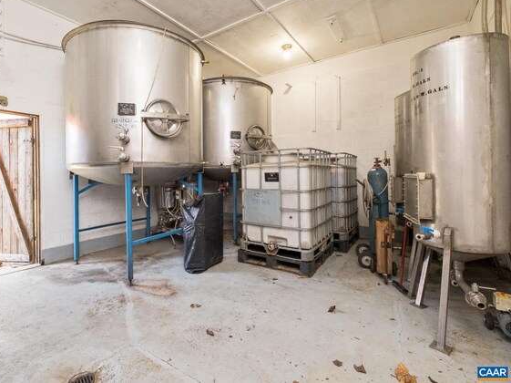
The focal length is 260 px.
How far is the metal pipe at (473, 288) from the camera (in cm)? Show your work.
Opposite edges: (453, 261), (482, 310)
Real size ≈ 38.5 cm
Size in the image = √((482 − 453)² + (310 − 261)²) = 57 px
Depth = focal length × real size ÷ size in the image = 260 × 38.5 ÷ 57 = 175.6 cm
